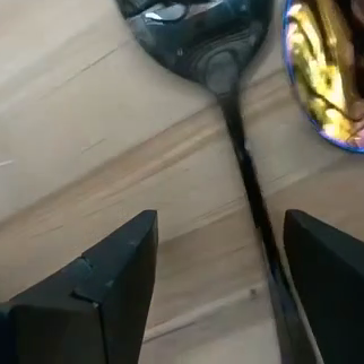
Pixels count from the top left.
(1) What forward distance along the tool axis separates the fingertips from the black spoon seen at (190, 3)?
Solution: I'd say 0.6in.
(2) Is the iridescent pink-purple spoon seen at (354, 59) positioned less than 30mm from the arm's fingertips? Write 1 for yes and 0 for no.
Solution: 0
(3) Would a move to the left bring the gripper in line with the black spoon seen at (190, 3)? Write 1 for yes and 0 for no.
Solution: 1
